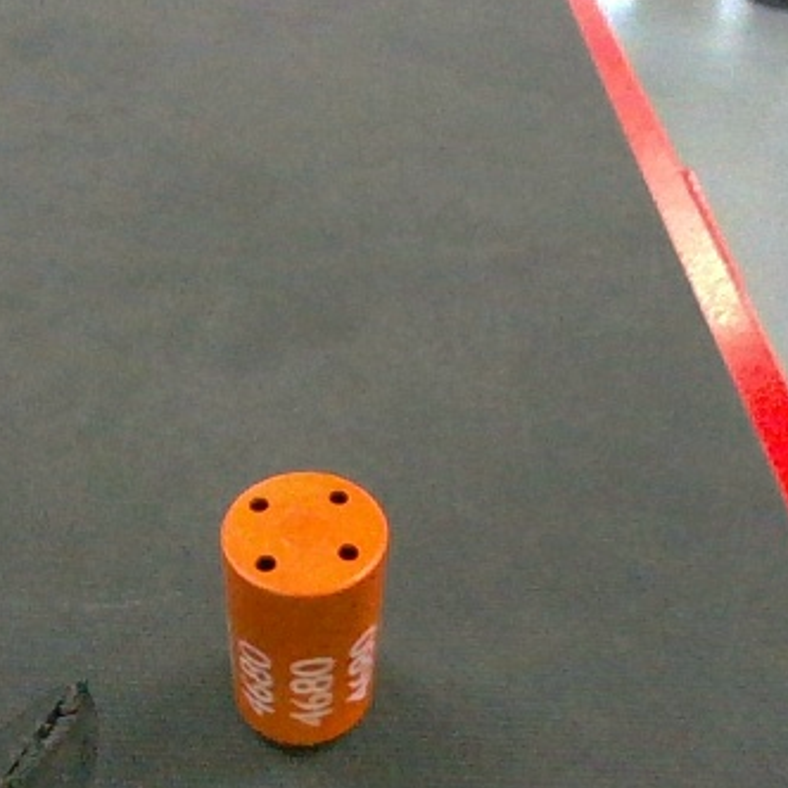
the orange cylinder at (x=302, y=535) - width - 41 mm
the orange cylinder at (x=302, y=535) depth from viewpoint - 251 mm
